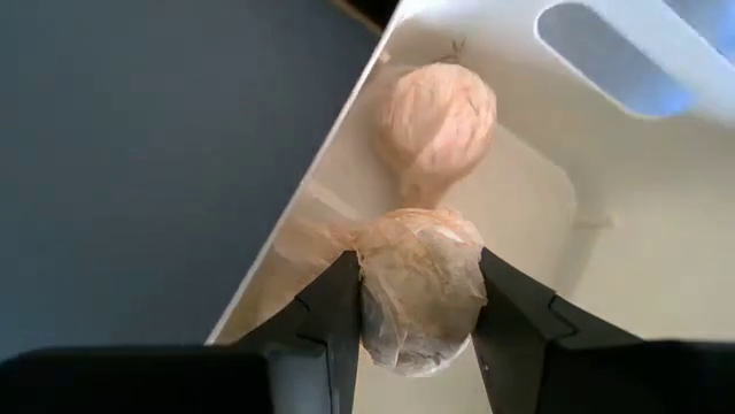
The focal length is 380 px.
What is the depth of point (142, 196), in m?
0.140
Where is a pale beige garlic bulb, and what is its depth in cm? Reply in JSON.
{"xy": [438, 104], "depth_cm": 12.8}
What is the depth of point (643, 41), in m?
0.111
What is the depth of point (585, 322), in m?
0.065
